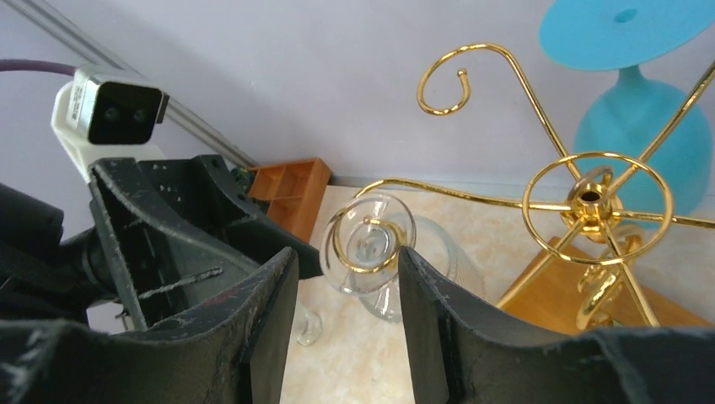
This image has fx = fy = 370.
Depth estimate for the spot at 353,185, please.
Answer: 28.7 in
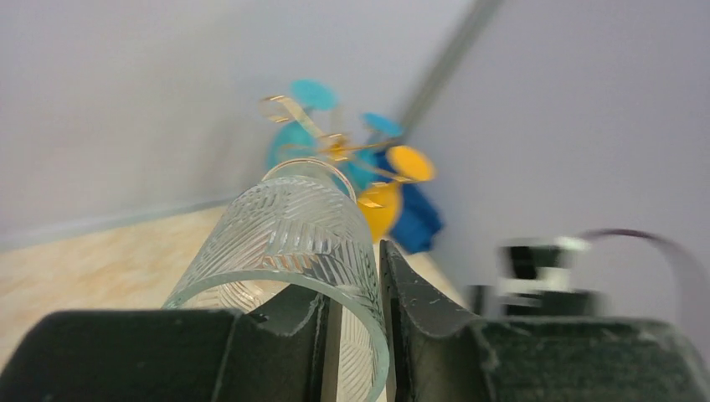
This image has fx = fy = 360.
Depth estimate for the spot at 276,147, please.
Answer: 25.1 in
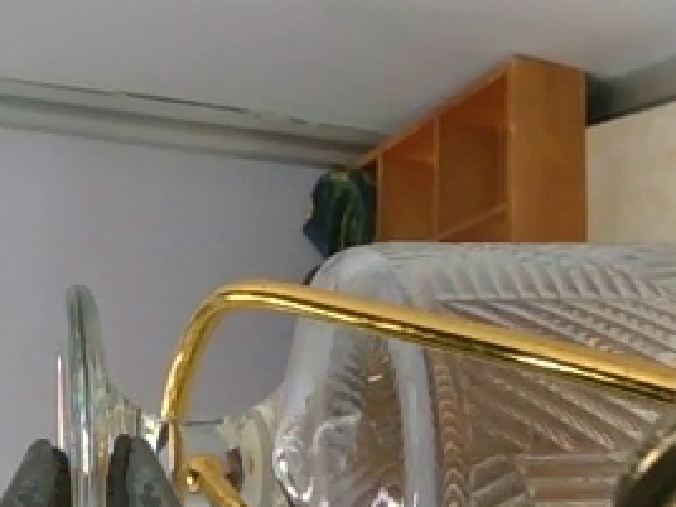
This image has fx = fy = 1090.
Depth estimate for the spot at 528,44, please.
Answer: 25.6 in
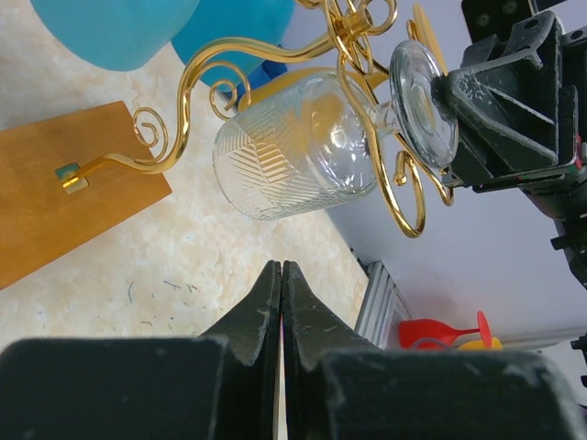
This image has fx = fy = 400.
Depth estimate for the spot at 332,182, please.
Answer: 7.5 in
